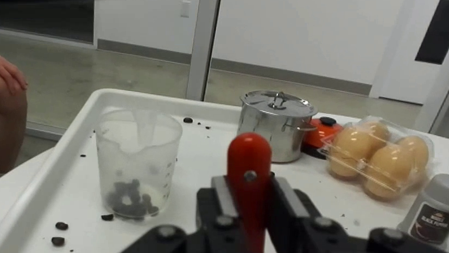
narrower than 10 centimeters, the spouted jug at 139,166? (Y/N) Y
how long the spouted jug at 139,166 in real life
Roughly is fine. Around 11 centimeters long.
Can you tell me which is farther away, the grey-capped shaker at 437,210 or the spoon at 250,154? The grey-capped shaker is the farther one.
